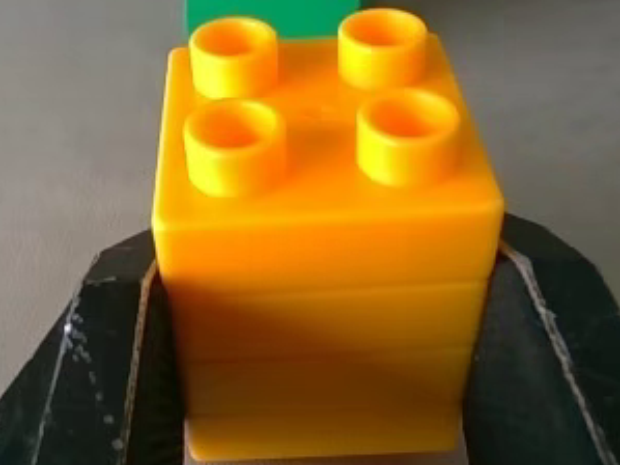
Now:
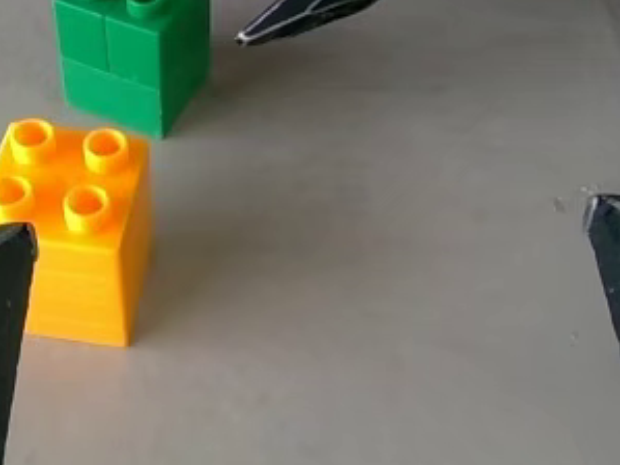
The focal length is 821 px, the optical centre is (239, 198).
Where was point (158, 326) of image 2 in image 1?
hidden
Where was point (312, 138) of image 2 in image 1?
[563, 62]
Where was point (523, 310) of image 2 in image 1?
out of view
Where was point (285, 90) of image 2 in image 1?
[491, 7]
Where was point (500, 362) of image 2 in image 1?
out of view
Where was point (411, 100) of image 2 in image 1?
out of view
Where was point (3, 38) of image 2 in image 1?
out of view
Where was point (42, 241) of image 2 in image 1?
[337, 210]
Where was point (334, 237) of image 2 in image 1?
out of view
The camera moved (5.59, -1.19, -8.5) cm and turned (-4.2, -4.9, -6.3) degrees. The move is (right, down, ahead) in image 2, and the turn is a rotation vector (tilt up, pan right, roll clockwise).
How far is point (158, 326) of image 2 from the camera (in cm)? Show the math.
In image 1: hidden, so can't triangulate
Estimated depth ≈ 18.8 cm
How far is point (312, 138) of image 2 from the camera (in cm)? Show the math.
In image 1: (563, 62)
Lens distortion: small
Corrected for the turn = (563, 62) rotated by (4.2, 4.9, 6.3) degrees = (670, 35)
Shift in x = 670 - 312 = 358 px
Pixels from centre = 670 - 239 = 431 px
Depth = (focal length * move right - pixels from centre * move ahead) / shift = (821 * 5.59 - 431 * (-8.5)) / 358 = (4589.39 - (-3663.5)) / 358 = 8252.89 / 358 = 23.1 cm
